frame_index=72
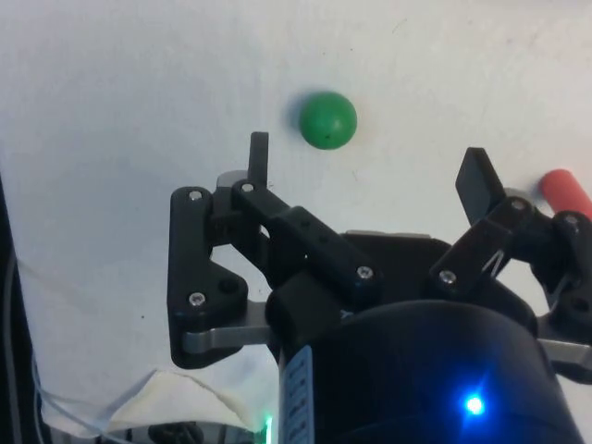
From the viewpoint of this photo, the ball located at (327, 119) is four hundred ten millimetres away.
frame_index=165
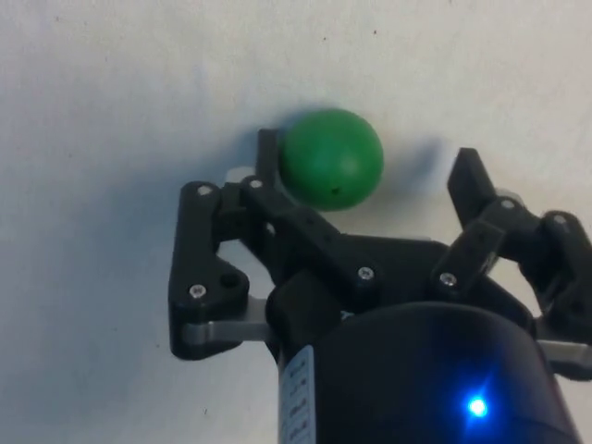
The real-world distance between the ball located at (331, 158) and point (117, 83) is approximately ninety-three millimetres.
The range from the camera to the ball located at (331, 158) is two hundred twenty millimetres.
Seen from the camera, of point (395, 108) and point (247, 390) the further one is point (247, 390).
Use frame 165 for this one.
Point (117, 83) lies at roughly two hundred thirty-two millimetres from the camera.
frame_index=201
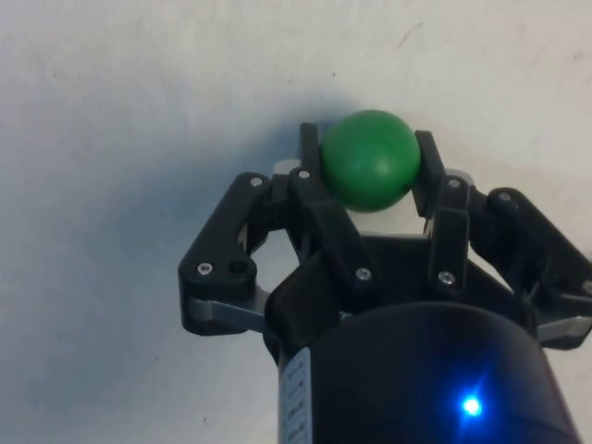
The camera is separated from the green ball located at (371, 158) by two hundred five millimetres.
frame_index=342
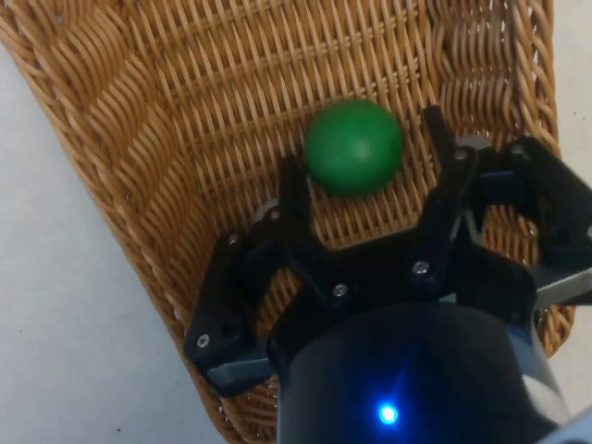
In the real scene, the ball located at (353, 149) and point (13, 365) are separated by two hundred sixty-one millimetres, point to point.
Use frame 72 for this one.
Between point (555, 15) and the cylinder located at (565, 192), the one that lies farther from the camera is the cylinder located at (565, 192).
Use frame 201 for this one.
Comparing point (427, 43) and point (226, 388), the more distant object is point (226, 388).
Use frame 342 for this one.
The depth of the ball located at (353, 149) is two hundred forty millimetres.
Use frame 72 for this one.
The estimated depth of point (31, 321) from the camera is six hundred five millimetres.
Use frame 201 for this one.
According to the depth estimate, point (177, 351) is three hundred fifty-six millimetres from the camera.
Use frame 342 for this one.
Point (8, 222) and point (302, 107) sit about one hundred seventy-one millimetres from each other.
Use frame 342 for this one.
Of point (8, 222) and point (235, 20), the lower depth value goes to point (235, 20).
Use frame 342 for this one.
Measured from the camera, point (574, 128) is three hundred millimetres away.
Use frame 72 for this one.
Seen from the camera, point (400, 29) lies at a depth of four hundred six millimetres.
